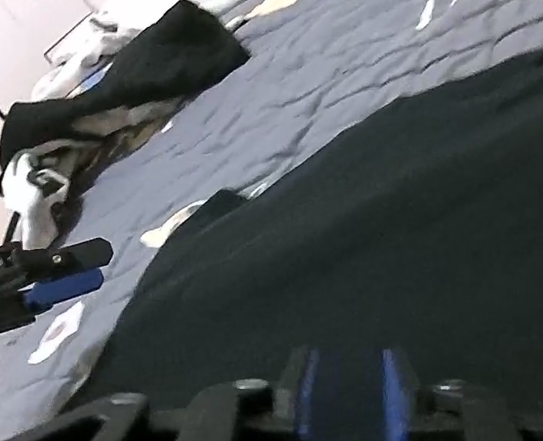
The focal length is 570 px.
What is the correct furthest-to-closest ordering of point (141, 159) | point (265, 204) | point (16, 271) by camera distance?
point (141, 159), point (265, 204), point (16, 271)

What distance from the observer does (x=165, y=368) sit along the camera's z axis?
12.05 inches

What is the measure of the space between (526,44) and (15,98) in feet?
7.148

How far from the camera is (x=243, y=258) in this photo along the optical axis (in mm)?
325

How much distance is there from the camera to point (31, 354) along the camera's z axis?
0.520m

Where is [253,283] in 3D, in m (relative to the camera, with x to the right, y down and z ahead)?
(-0.010, 0.033, 0.305)

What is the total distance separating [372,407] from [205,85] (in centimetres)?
64.8

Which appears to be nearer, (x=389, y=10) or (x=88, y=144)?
(x=389, y=10)

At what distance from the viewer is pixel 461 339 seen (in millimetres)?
201

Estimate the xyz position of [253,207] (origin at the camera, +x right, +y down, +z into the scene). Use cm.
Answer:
(-1.1, -0.9, 37.1)

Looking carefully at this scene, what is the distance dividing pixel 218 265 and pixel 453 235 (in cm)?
15.0

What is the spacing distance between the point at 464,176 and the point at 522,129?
1.41 inches

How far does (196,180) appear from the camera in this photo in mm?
546

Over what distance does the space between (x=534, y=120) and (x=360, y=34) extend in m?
0.375

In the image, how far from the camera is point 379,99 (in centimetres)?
44.7

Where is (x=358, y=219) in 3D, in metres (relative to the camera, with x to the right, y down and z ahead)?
(0.043, -0.001, 0.285)

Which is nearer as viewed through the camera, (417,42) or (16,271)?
(16,271)

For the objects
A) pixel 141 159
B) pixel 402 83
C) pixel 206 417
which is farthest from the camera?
pixel 141 159

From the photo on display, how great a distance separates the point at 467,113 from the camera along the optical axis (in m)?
0.290

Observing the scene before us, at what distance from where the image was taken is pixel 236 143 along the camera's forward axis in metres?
0.563

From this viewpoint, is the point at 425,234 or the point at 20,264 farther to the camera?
the point at 20,264

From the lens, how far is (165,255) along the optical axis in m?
0.403

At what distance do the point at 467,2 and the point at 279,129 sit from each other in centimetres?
21.1
